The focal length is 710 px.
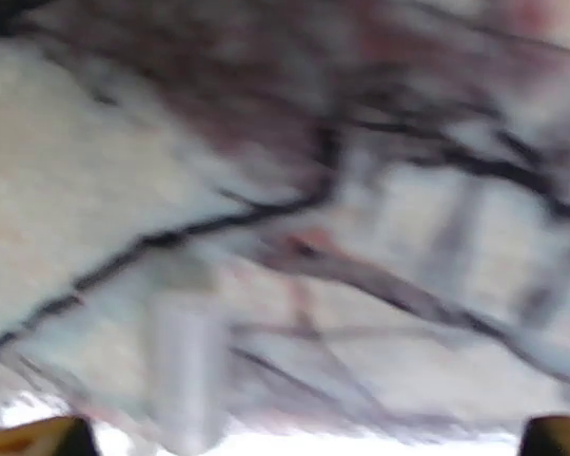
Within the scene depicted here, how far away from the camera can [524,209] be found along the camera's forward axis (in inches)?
6.17

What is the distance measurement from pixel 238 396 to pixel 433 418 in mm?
48

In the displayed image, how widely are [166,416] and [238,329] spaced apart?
0.091ft

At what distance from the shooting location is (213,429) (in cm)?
16.0

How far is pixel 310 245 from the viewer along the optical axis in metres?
0.151

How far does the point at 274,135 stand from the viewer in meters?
0.144

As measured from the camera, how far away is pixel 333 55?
142mm

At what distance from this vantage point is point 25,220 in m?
0.142

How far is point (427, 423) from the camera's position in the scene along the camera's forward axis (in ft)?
0.551

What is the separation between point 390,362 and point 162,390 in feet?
0.172

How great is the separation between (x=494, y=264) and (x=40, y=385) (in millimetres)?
108

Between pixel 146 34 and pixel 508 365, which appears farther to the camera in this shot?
pixel 508 365

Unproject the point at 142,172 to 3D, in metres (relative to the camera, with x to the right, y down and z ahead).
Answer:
(-0.029, -0.011, 0.142)

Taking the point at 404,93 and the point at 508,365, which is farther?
the point at 508,365

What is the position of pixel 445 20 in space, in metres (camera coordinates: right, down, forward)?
(0.034, -0.043, 0.143)

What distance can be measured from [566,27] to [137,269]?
10.9cm

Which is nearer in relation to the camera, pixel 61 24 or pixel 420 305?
pixel 61 24

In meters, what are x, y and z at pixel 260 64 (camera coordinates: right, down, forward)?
(-0.005, -0.033, 0.140)

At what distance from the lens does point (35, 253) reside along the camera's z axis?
14.4 centimetres

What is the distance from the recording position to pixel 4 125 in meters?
0.136

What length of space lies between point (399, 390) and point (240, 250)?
0.052 m
